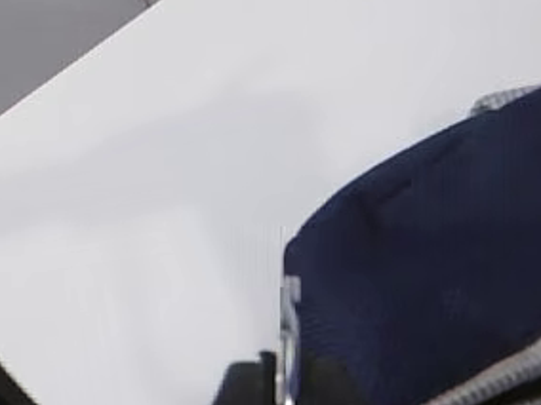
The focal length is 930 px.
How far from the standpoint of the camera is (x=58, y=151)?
27.58 inches

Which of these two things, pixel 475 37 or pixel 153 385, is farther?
pixel 475 37

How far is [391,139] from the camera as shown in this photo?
1.913 ft

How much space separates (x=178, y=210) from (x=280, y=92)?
0.410ft

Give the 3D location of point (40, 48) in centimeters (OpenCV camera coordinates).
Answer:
(-28.6, -19.2, 117.8)

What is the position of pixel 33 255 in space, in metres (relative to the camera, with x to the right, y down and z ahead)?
(-0.155, 0.035, 0.613)

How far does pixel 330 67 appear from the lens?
664 mm

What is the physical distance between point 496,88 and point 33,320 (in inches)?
12.55

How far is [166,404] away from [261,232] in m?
0.126

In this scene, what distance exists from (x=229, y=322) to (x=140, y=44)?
1.152ft

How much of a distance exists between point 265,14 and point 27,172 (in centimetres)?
22.5

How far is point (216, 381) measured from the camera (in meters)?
0.481

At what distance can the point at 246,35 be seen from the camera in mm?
737

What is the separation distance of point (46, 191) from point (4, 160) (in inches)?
2.75

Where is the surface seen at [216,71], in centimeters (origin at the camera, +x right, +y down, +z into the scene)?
(-4.1, -10.0, 71.2)

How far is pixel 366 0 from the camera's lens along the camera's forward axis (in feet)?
2.344

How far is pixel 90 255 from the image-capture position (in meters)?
0.593

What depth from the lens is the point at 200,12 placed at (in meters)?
0.789

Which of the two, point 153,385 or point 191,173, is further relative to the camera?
point 191,173

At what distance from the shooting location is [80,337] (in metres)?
0.540
